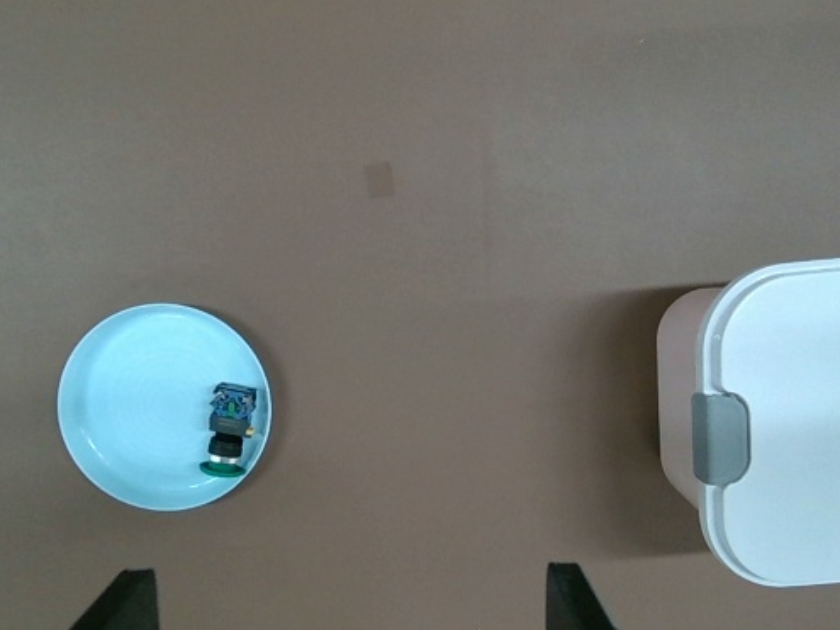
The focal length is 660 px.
Query: Checking: how far is the light blue plate at pixel (141, 376) from my camera right now? A rough figure will do.
Result: 586 mm.
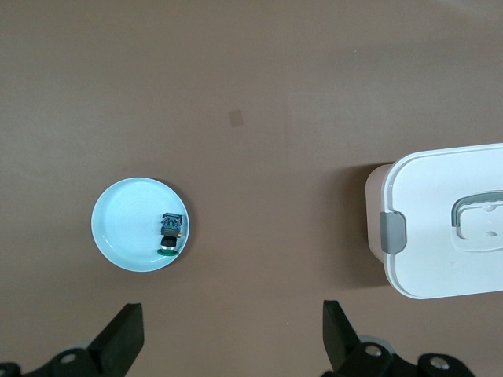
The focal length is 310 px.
Query: Checking: how far is the light blue plate at pixel (128, 211) from my camera right now? A rough figure will do.
Result: 593 mm.
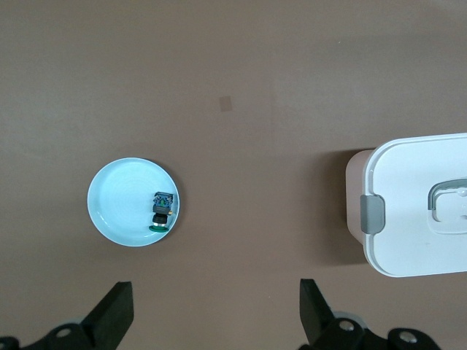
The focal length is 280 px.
Query: Checking: how far is the light blue plate at pixel (124, 187) from my camera right now? A rough figure will do.
Result: 584 mm.
